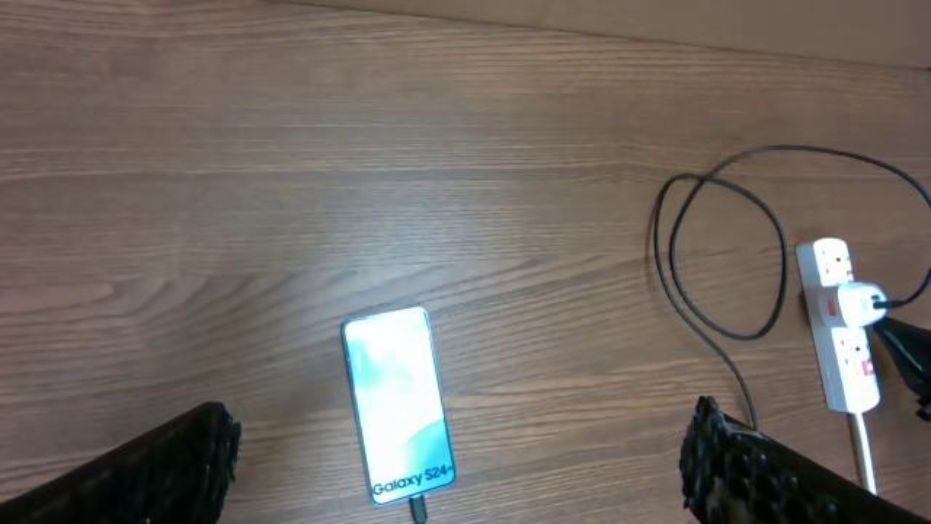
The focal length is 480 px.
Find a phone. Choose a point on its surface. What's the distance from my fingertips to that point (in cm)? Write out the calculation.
Where the fingertips would meet: pixel (462, 430), depth ≈ 9.5 cm
Phone: pixel (386, 339), depth ≈ 41.6 cm
Ahead = object depth − fingertip depth = 41.6 − 9.5 = 32.1 cm
Right of the fingertips ≈ -7.0 cm
Down from the fingertips ≈ 3.4 cm
Straight-line distance = √(ahead² + right² + down²) = √(32.1² + (-7.0)² + 3.4²) = 33.0 cm
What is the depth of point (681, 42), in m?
0.58
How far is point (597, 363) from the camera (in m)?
0.48
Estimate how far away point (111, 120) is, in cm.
38.4
